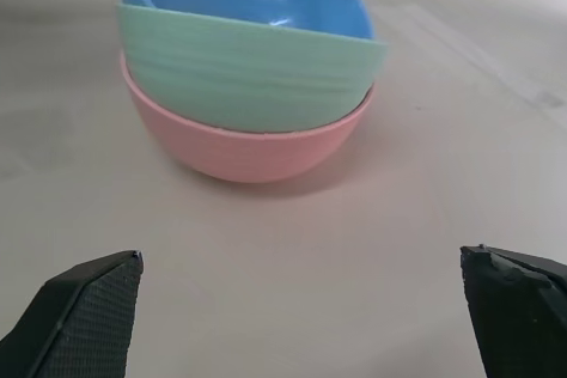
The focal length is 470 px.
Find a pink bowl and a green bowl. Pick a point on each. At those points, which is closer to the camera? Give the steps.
Pink bowl: pixel (254, 144), depth ≈ 20.6 cm
Green bowl: pixel (241, 72), depth ≈ 18.6 cm
Compare the depths: 18.6 < 20.6
Closer to the camera: green bowl
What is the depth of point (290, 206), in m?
0.239
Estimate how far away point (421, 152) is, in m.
0.285
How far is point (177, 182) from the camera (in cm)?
24.2
